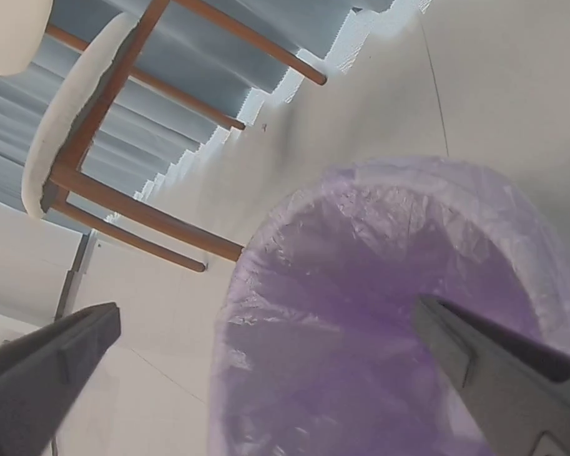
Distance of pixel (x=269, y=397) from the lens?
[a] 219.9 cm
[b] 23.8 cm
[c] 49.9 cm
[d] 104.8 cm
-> b
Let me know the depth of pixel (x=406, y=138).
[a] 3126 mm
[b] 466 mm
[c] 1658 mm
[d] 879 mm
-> b
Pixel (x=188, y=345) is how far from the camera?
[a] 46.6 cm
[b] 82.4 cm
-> b
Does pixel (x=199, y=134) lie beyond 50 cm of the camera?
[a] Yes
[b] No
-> a
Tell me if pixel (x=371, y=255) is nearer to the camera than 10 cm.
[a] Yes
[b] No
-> b
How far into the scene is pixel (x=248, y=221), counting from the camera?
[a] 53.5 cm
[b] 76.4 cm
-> b
